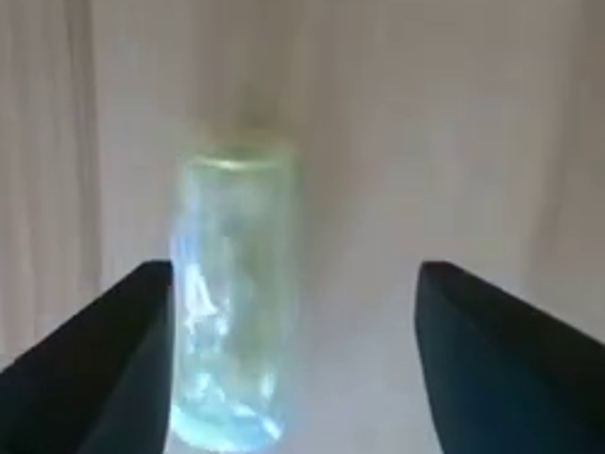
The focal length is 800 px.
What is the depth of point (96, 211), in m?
0.170
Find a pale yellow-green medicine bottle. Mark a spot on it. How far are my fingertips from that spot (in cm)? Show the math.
Where the fingertips would meet: pixel (301, 300), depth ~ 10.9 cm
Pale yellow-green medicine bottle: pixel (237, 220), depth ~ 16.2 cm
Ahead = object depth - fingertip depth = 16.2 - 10.9 = 5.3 cm
Right of the fingertips ~ -0.8 cm
Down from the fingertips ~ -0.7 cm
Distance = sqrt(ahead**2 + right**2 + down**2) = sqrt(5.3**2 + (-0.8)**2 + (-0.7)**2) = 5.4 cm
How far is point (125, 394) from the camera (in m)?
0.073
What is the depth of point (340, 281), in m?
0.173
